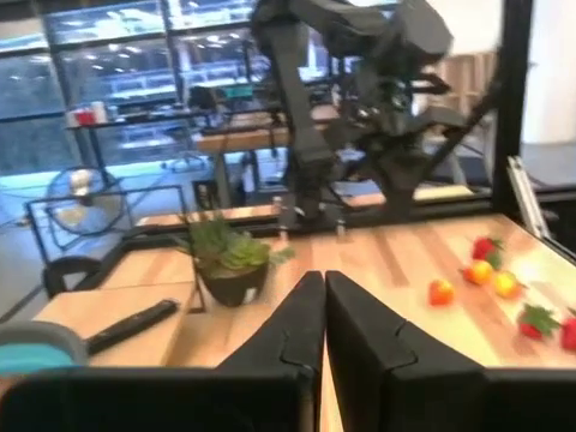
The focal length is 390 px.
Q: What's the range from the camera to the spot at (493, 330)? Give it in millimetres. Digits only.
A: 433
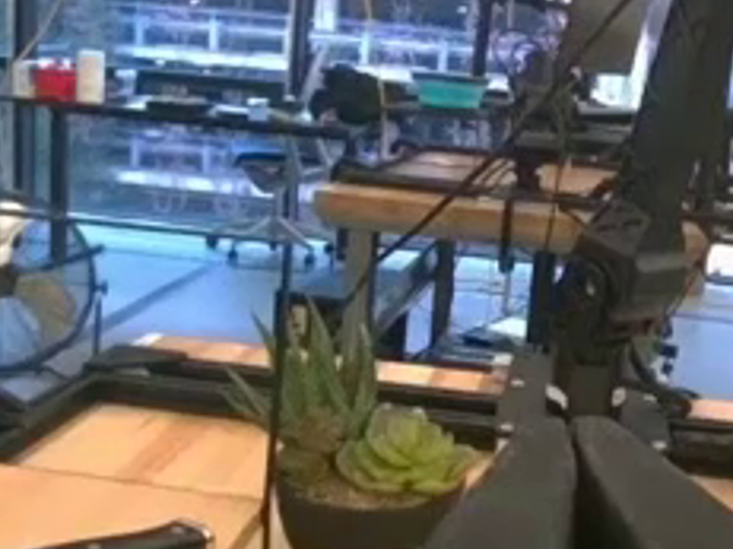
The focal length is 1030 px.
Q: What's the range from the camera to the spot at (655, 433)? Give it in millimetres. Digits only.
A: 719
